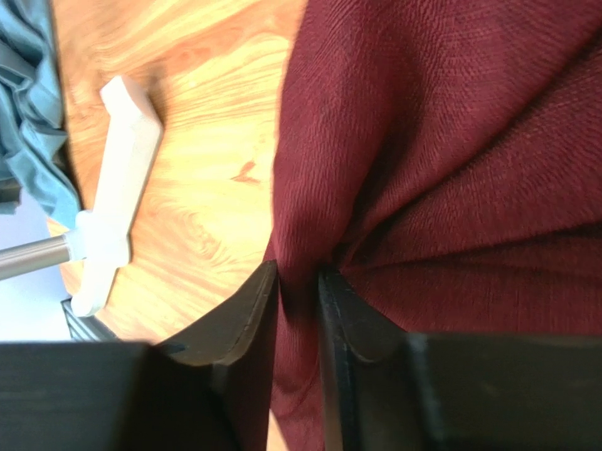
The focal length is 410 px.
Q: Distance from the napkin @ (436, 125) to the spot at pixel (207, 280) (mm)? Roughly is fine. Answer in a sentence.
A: I get 194mm.
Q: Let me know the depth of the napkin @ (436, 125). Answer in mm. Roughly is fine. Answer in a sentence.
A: I'd estimate 105mm.
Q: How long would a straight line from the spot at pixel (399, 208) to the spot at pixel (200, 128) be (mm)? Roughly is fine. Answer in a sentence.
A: That's roughly 137mm.
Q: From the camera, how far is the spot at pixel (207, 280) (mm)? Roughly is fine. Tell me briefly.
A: Depth: 262mm.
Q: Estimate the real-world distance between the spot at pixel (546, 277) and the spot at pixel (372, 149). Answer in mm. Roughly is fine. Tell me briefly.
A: About 56mm.
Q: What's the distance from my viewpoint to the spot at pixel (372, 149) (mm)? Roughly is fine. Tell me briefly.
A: Looks like 108mm.
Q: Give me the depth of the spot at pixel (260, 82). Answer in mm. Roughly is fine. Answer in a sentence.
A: The camera is 173mm from the spot at pixel (260, 82).
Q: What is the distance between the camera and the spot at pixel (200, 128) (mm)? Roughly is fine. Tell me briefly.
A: Somewhere near 221mm.
